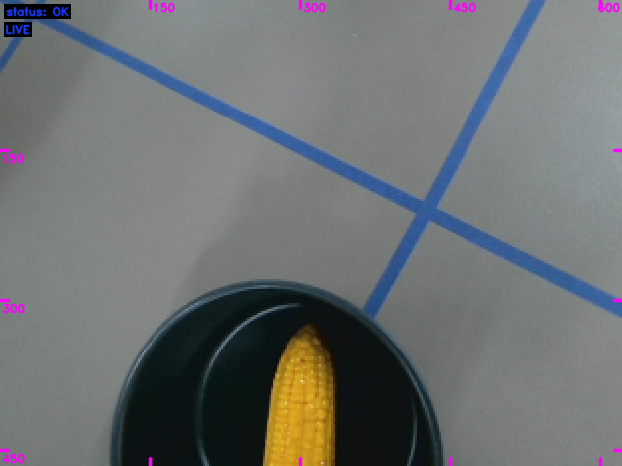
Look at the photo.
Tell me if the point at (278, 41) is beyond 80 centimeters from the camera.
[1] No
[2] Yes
[1]
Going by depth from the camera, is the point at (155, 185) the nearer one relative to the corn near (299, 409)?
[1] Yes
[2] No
[2]
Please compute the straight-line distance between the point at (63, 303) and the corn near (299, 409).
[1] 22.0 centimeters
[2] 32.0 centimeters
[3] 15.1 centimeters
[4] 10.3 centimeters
[1]
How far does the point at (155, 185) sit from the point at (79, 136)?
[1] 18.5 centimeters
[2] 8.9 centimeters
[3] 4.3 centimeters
[2]
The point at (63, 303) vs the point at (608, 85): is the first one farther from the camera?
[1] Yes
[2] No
[1]
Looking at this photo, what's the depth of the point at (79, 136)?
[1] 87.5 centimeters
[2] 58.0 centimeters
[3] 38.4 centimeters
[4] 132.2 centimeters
[3]
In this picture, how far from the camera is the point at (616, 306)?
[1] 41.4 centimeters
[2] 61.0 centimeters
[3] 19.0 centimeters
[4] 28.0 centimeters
[4]
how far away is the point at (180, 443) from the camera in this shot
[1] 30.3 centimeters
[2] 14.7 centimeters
[1]
